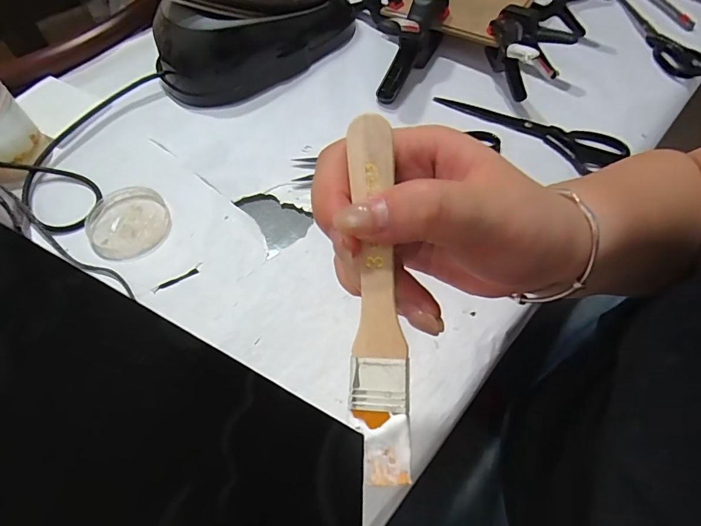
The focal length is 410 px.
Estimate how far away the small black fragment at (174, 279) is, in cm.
43.2
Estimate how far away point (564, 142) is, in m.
0.520
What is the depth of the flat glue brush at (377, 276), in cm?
15.6
